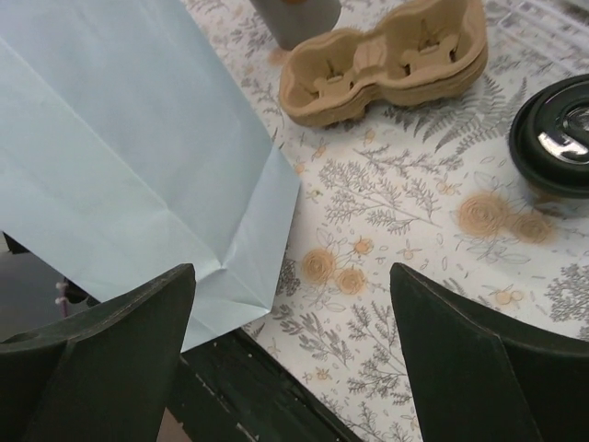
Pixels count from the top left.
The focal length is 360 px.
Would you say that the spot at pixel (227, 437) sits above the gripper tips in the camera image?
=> No.
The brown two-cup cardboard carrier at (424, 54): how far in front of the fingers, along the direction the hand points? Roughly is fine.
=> About 0.31 metres.
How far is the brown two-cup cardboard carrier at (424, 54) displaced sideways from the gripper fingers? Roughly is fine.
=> It's 0.14 metres right.
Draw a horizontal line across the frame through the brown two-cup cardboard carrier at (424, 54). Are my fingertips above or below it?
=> In the frame, the fingertips are below the brown two-cup cardboard carrier at (424, 54).
